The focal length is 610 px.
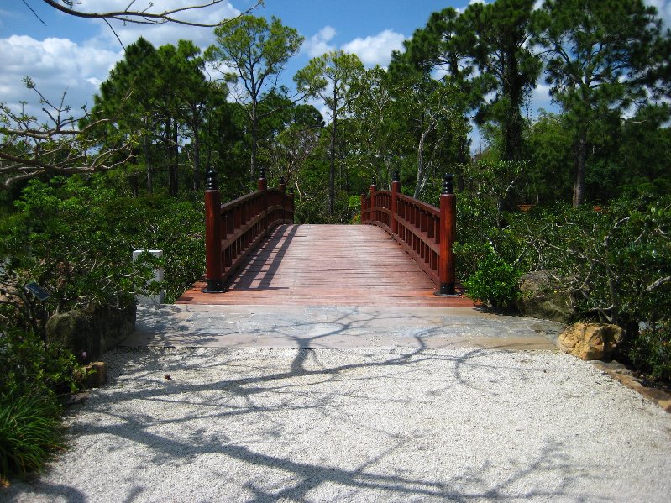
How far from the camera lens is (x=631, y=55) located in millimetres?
18396

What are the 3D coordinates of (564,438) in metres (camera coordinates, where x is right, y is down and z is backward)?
(1.17, 0.95, -3.12)

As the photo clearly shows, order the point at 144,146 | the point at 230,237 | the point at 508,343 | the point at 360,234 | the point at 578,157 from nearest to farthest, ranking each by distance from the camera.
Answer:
the point at 508,343 → the point at 230,237 → the point at 360,234 → the point at 578,157 → the point at 144,146

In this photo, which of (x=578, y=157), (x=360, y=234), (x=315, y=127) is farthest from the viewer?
(x=315, y=127)

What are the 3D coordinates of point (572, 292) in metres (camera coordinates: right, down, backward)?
(1.89, 0.33, -4.91)

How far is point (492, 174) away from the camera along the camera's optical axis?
8615 mm

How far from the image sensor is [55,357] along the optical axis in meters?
3.66

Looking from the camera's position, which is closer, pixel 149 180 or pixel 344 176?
pixel 149 180

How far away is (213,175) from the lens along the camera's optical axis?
23.5 feet

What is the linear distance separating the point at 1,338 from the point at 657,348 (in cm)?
389

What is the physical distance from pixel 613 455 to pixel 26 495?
264 cm

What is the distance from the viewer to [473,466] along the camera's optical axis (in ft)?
9.32

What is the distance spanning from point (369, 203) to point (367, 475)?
14.1m

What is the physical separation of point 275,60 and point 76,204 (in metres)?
19.4

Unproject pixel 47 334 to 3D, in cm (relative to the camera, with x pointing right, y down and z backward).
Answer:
(-182, 53, -389)

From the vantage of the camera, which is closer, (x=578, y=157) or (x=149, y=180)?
(x=578, y=157)

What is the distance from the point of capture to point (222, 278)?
7087mm

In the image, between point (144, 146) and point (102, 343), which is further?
point (144, 146)

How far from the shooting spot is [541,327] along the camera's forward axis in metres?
5.27

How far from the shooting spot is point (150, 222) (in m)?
10.6

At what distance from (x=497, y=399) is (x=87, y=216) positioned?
4.93m

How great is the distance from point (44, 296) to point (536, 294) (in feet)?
12.9

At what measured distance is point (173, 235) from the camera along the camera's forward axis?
9.48m
